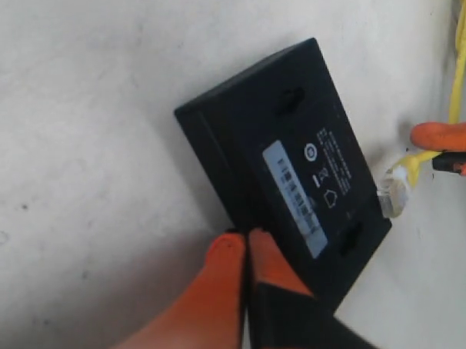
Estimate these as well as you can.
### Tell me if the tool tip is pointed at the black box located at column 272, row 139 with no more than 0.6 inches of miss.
No.

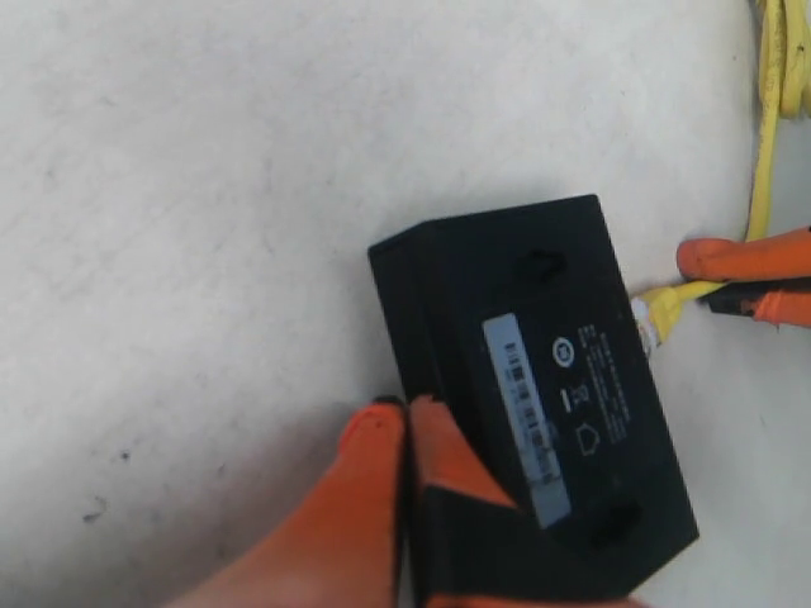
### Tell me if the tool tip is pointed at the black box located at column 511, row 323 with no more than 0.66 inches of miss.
No.

